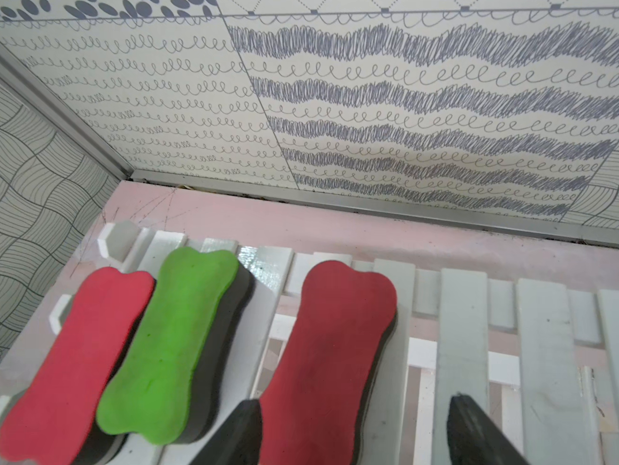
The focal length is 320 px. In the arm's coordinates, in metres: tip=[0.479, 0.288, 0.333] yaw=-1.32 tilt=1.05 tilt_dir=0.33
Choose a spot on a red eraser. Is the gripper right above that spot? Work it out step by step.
Red eraser: pixel (313, 399)
Where the gripper would land: (358, 419)
Offset right in the image ≈ -0.015 m
Offset up in the image ≈ 0.005 m
Image right, in the arm's axes = (cos(yaw), sin(yaw)) = (cos(-1.32), sin(-1.32)) = (0.248, -0.969)
Image up, in the arm's axes = (-sin(yaw), cos(yaw)) = (0.969, 0.248)
Move = offset right * image right + offset up * image up = -0.015 * (0.248, -0.969) + 0.005 * (0.969, 0.248) = (0.001, 0.016) m
Target = tip + move = (0.479, 0.288) + (0.001, 0.016) = (0.480, 0.304) m
Length of the move = sqrt(0.001^2 + 0.016^2) = 0.016 m
Lined up (within 0.02 m)? 0.016 < 0.02, so yes
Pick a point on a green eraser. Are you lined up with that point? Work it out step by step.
Green eraser: pixel (159, 399)
Where the gripper would land: (358, 419)
Offset right in the image ≈ -0.072 m
Offset up in the image ≈ 0.005 m
Image right, in the arm's axes = (cos(yaw), sin(yaw)) = (cos(-1.32), sin(-1.32)) = (0.248, -0.969)
Image up, in the arm's axes = (-sin(yaw), cos(yaw)) = (0.969, 0.248)
Move = offset right * image right + offset up * image up = -0.072 * (0.248, -0.969) + 0.005 * (0.969, 0.248) = (-0.013, 0.071) m
Target = tip + move = (0.479, 0.288) + (-0.013, 0.071) = (0.466, 0.359) m
Length of the move = sqrt((-0.013)^2 + 0.071^2) = 0.072 m
Lined up (within 0.02 m)? 0.072 >= 0.02, so no
